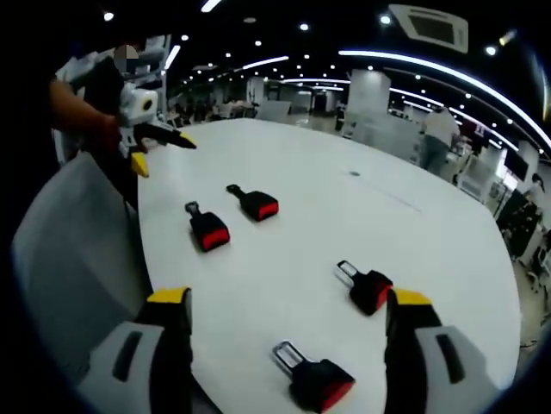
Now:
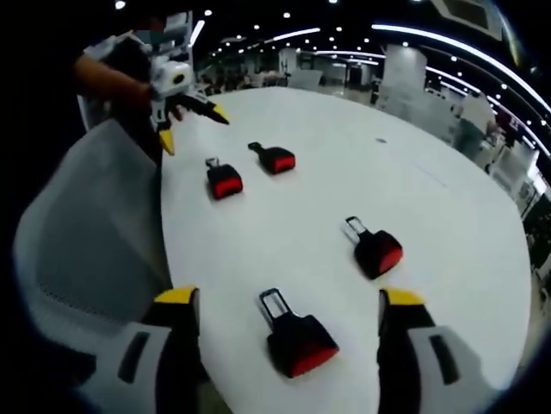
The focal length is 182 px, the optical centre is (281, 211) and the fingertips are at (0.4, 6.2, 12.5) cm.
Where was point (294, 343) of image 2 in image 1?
[318, 387]
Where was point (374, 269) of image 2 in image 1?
[371, 306]
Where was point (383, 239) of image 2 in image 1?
[375, 278]
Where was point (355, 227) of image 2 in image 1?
[346, 270]
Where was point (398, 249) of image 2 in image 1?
[389, 285]
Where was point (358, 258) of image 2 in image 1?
[354, 299]
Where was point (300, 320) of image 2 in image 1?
[317, 365]
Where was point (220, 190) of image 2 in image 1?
[207, 242]
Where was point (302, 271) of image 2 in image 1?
[305, 319]
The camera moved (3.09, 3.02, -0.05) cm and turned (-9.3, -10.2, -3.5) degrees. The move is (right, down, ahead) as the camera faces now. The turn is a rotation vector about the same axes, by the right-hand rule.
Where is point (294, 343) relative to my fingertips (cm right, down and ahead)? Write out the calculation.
In image 1: (318, 387)
Lens distortion: too large to triangulate
Depth by eye ~ 11.4 cm
Right of the camera ~ 1.0 cm
Down from the camera ~ 10.2 cm
Offset = (right, down, depth) - fingertips = (1.0, 10.2, 11.4) - (0.4, 6.2, 12.5) = (0.6, 4.0, -1.1) cm
Between the fingers? no
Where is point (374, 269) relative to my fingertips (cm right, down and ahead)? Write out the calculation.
In image 1: (371, 306)
Lens distortion: too large to triangulate
Depth by eye ~ 16.9 cm
Right of the camera ~ 10.0 cm
Down from the camera ~ 6.2 cm
Offset = (right, down, depth) - fingertips = (10.0, 6.2, 16.9) - (0.4, 6.2, 12.5) = (9.6, 0.0, 4.4) cm
Between the fingers? no
